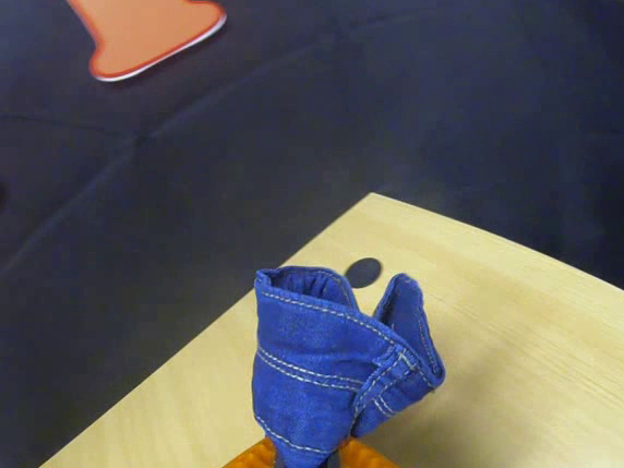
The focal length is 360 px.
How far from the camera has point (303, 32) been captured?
1.328 ft

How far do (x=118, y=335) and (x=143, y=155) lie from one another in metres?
0.302

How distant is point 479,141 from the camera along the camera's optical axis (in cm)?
52.9

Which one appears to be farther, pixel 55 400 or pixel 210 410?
pixel 55 400

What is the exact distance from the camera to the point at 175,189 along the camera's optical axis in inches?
16.47

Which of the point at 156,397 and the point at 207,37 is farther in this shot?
the point at 207,37

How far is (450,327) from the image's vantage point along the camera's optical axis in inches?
8.50

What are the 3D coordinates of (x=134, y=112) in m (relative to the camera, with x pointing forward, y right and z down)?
(0.360, -0.207, -0.174)

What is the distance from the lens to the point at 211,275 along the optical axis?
1.623 ft

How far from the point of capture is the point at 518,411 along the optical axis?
0.144 m

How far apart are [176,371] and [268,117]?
37.1 cm

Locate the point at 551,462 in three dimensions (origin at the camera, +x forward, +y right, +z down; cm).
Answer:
(10.8, 12.6, 12.2)

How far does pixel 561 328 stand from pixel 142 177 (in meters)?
0.447

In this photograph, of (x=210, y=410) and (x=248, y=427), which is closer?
(x=248, y=427)

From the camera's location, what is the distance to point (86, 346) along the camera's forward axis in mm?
424

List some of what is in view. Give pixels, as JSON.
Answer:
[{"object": "jeans", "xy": [340, 356]}]

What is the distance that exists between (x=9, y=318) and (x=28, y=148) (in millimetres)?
264

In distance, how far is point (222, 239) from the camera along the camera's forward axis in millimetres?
484
